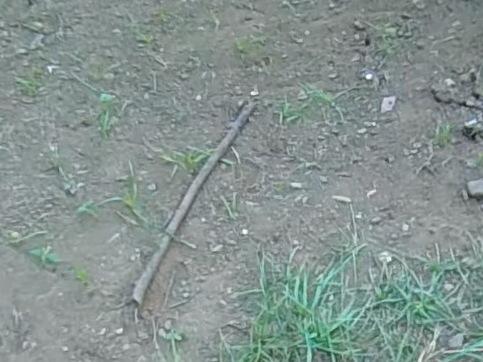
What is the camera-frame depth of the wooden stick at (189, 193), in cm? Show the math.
Edge pixels: (249, 101), (132, 301)
Physical size across the line of sight ≈ 27.8 cm
Size in pixels = √((249 - 132)² + (301 - 101)²) = 232 px
Focal length ≈ 560 px
Distance = focal length · physical size / size in pixels = 560 · 27.8 / 232 = 67.1 cm
